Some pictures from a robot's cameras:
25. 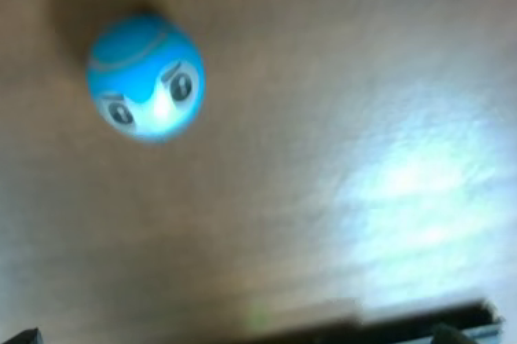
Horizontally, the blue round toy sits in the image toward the left.
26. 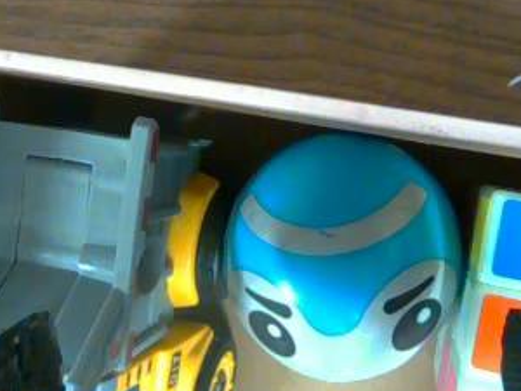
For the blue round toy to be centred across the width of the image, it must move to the left.
